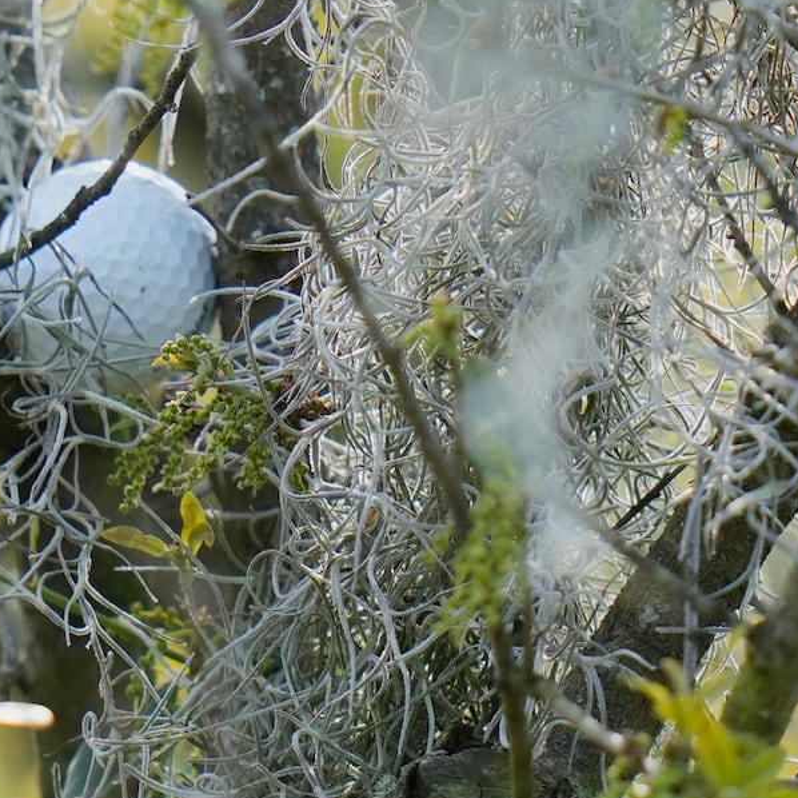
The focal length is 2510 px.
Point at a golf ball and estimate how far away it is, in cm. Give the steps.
Location: (106, 276)
Edges: (27, 363), (182, 188)
Apparent size = sqrt((182 - 27)**2 + (363 - 188)**2) = 234 px
Physical size ~ 4.2 cm
Distance from the camera = focal length * physical size / apparent size = 2510 * 4.2 / 234 = 45.1 cm
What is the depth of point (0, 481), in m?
0.450
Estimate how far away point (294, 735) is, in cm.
40.3
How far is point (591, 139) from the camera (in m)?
0.378
